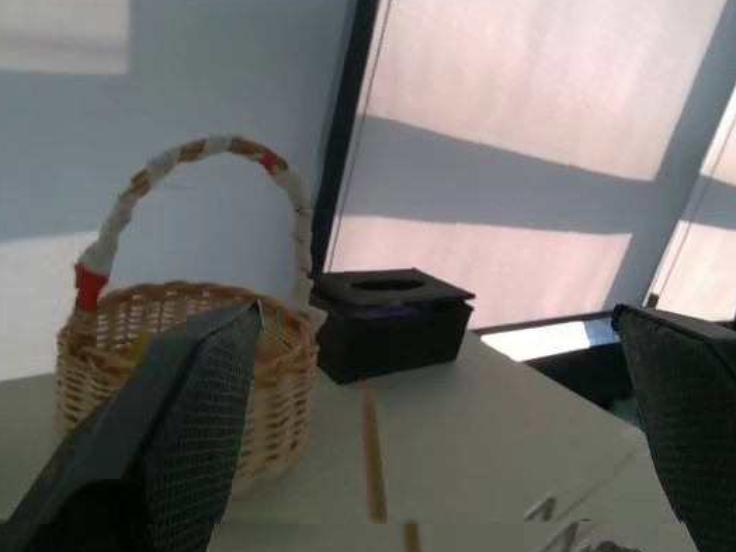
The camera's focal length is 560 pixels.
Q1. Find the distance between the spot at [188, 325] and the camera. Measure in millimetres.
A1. 85 millimetres

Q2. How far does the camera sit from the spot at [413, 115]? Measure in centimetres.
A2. 98.4 centimetres

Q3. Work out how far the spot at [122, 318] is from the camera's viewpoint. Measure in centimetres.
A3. 50.0 centimetres

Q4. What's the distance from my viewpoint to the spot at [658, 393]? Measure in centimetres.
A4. 8.7 centimetres

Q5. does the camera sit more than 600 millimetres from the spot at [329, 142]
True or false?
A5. true

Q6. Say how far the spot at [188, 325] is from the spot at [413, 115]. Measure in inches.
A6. 37.5 inches

